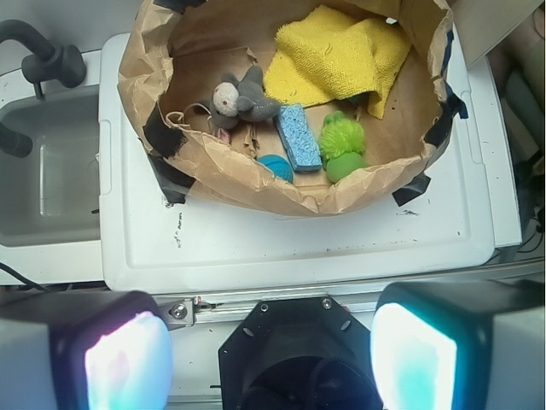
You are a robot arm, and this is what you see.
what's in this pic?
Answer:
An open paper bag with a cloth, a sponge and some small toys inside sits on a white surface next to a gray sink, with the gripper at the bottom.
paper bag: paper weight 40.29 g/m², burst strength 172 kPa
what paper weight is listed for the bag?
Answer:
40.29 g/m²
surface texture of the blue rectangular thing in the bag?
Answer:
porous, speckled
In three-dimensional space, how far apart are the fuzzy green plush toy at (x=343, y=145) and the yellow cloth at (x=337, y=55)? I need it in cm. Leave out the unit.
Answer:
8.6
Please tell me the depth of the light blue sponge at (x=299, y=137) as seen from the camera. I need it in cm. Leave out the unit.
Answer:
26.8
